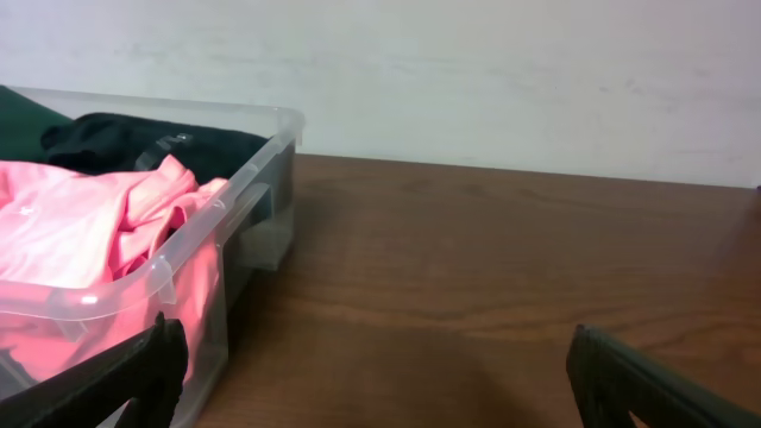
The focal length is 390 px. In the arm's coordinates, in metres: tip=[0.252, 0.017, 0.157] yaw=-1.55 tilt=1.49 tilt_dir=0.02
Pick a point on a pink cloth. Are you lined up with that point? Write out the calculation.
Pink cloth: at (86, 225)
Where the gripper would land if it went straight down: below the image
Gap right in the image ≈ -0.164 m
Gap up in the image ≈ 0.115 m
Image right, in the arm's axes = (cos(yaw), sin(yaw)) = (cos(-1.55), sin(-1.55)) = (0.021, -1.000)
Image up, in the arm's axes = (-sin(yaw), cos(yaw)) = (1.000, 0.021)
Move = gap right × image right + gap up × image up = -0.164 × (0.021, -1.000) + 0.115 × (1.000, 0.021) = (0.112, 0.166) m
Target = tip + move = (0.252, 0.017) + (0.112, 0.166) = (0.364, 0.183) m
Length of the move = √(0.112² + 0.166²) = 0.200 m
Lined up (within 0.02 m)? 0.200 ≥ 0.02, so no
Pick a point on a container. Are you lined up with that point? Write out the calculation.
Container: at (263, 237)
Where the gripper would land if it went straight down: below the image
Gap right in the image ≈ -0.106 m
Gap up in the image ≈ 0.229 m
Image right, in the arm's axes = (cos(yaw), sin(yaw)) = (cos(-1.55), sin(-1.55)) = (0.021, -1.000)
Image up, in the arm's axes = (-sin(yaw), cos(yaw)) = (1.000, 0.021)
Move = gap right × image right + gap up × image up = -0.106 × (0.021, -1.000) + 0.229 × (1.000, 0.021) = (0.227, 0.111) m
Target = tip + move = (0.252, 0.017) + (0.227, 0.111) = (0.479, 0.128) m
Length of the move = √(0.227² + 0.111²) = 0.253 m
Lined up (within 0.02 m)? 0.253 ≥ 0.02, so no
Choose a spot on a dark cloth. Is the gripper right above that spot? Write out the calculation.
Dark cloth: at (107, 143)
Where the gripper would land if it went straight down: below the image
Gap right in the image ≈ -0.211 m
Gap up in the image ≈ 0.216 m
Image right, in the arm's axes = (cos(yaw), sin(yaw)) = (cos(-1.55), sin(-1.55)) = (0.021, -1.000)
Image up, in the arm's axes = (-sin(yaw), cos(yaw)) = (1.000, 0.021)
Move = gap right × image right + gap up × image up = -0.211 × (0.021, -1.000) + 0.216 × (1.000, 0.021) = (0.212, 0.216) m
Target = tip + move = (0.252, 0.017) + (0.212, 0.216) = (0.464, 0.233) m
Length of the move = √(0.212² + 0.216²) = 0.303 m
Lined up (within 0.02 m)? 0.303 ≥ 0.02, so no
